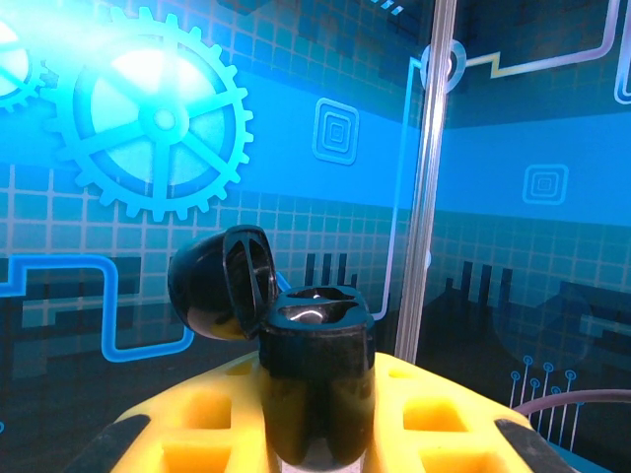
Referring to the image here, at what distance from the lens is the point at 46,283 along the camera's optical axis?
1.561 ft

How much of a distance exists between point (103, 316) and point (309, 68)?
0.528m

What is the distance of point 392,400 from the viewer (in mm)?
70

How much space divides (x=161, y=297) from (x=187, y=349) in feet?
0.322

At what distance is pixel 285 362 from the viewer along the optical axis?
2.54 inches

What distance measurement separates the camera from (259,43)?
626 millimetres

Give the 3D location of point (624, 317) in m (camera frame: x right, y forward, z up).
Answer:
(0.515, 0.632, -0.136)

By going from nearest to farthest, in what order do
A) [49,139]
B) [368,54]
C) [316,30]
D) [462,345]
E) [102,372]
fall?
1. [49,139]
2. [102,372]
3. [316,30]
4. [368,54]
5. [462,345]

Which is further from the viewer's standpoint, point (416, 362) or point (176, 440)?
point (416, 362)

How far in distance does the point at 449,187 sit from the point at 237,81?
1.736 ft

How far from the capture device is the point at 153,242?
55.5 centimetres

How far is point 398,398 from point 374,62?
824 mm

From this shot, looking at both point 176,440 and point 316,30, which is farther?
point 316,30

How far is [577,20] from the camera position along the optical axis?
690 millimetres

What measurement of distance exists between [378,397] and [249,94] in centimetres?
62.5

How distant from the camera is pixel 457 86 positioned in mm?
866

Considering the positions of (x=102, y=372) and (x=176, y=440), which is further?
(x=102, y=372)

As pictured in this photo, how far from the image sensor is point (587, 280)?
673 millimetres

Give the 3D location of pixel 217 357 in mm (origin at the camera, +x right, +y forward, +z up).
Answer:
(-163, 637, -202)

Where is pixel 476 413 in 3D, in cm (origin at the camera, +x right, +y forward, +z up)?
(2.8, 6.6, -3.1)

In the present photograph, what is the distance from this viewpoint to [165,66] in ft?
1.763

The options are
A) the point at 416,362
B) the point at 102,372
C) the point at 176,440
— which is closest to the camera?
the point at 176,440

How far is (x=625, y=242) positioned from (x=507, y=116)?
1.057 feet
